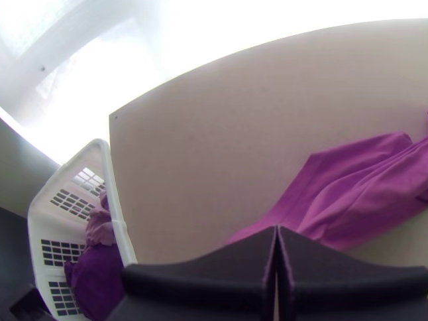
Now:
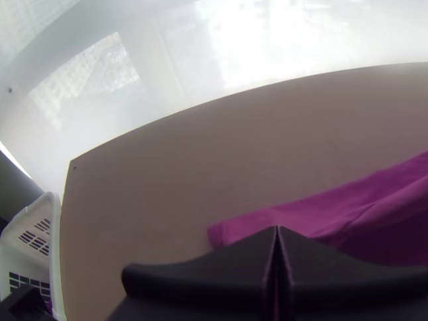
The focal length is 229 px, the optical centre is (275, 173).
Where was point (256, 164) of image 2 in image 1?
[260, 89]
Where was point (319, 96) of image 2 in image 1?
[293, 49]
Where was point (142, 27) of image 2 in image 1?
[162, 12]
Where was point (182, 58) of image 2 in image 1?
[192, 33]
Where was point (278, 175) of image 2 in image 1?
[274, 92]
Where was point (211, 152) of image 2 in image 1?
[230, 86]
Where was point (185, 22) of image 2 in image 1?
[194, 7]
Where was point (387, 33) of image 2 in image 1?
[341, 3]
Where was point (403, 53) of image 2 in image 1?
[355, 16]
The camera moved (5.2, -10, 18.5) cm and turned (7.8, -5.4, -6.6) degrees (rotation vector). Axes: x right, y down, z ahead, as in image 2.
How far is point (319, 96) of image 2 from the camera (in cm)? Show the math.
In image 1: (293, 49)
Lens distortion: too large to triangulate
Depth by eye ≈ 34.0 cm
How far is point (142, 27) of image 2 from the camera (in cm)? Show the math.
In image 1: (162, 12)
Lens distortion: too large to triangulate
Depth by eye ≈ 30.6 cm
